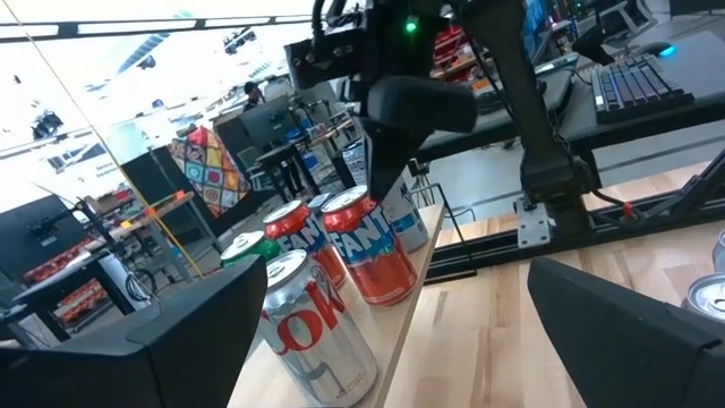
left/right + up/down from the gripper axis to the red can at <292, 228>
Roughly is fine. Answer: left by 10cm; down by 12cm
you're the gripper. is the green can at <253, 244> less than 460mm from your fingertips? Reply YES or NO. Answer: YES
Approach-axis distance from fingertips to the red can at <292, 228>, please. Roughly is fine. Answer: 31cm
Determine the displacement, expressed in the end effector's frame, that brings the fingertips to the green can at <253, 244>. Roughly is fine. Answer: left by 13cm; down by 11cm; forward by 25cm
